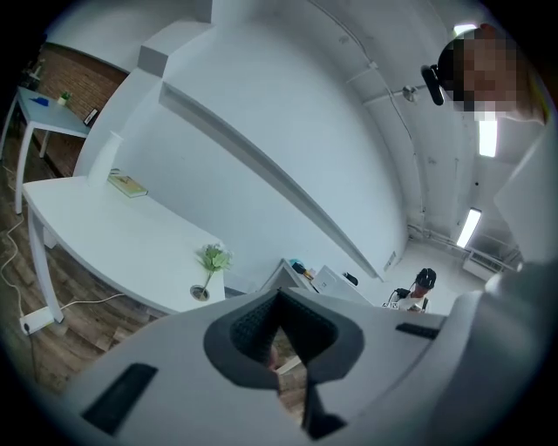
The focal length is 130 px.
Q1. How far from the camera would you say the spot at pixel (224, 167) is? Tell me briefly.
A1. Somewhere near 106.9cm.

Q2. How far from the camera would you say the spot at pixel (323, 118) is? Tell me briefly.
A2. Somewhere near 110.9cm.

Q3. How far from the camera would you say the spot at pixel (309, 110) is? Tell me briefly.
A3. Somewhere near 103.8cm.

